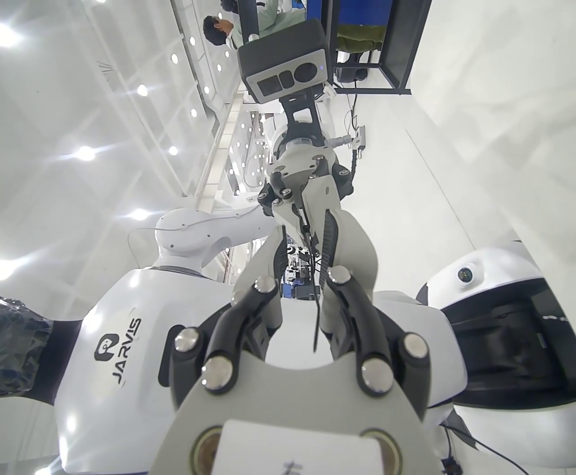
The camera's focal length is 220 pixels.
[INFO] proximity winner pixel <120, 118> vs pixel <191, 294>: pixel <191, 294>
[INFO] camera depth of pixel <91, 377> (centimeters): 22
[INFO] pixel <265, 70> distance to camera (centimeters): 15
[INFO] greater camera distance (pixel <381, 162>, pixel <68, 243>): pixel <68, 243>
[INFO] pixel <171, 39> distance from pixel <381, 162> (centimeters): 522
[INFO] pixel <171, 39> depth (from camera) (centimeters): 417
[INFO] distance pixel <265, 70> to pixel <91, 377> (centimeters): 38
